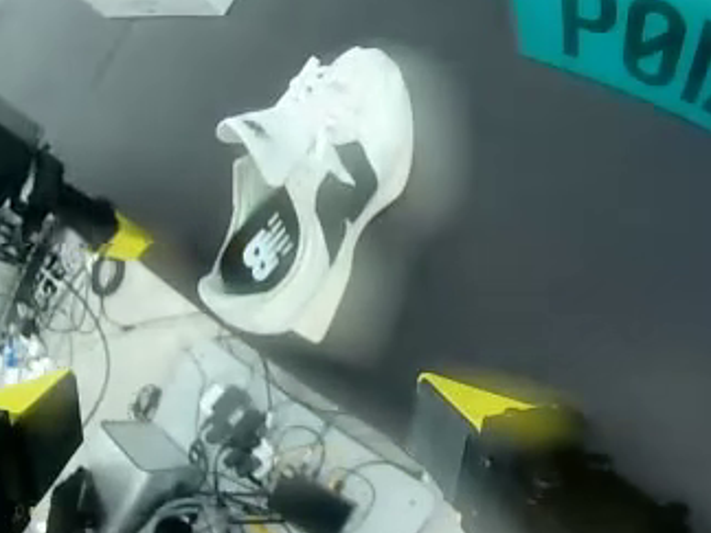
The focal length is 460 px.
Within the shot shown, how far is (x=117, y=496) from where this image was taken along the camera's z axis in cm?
96.7

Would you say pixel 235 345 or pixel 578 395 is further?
pixel 235 345

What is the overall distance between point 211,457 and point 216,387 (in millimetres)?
199

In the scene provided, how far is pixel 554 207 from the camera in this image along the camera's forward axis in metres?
0.369

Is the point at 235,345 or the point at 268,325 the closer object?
the point at 268,325

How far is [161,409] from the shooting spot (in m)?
1.294

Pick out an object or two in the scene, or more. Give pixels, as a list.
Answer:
- teal shoebox [685, 66]

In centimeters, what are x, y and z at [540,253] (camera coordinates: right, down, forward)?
(15.6, -0.7, 36.5)

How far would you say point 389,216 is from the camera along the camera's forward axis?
42.2 centimetres

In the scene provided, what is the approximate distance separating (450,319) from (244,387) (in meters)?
0.899

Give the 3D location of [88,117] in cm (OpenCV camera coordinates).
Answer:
(-44.4, -25.0, 65.9)

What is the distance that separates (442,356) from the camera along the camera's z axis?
37.7 centimetres

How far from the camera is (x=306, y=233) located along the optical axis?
0.351 metres

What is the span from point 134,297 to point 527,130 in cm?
150.0

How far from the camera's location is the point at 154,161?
56.1 centimetres

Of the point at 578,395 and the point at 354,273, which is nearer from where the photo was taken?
the point at 578,395

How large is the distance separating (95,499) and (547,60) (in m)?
1.323

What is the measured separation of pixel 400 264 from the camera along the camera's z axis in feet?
1.342
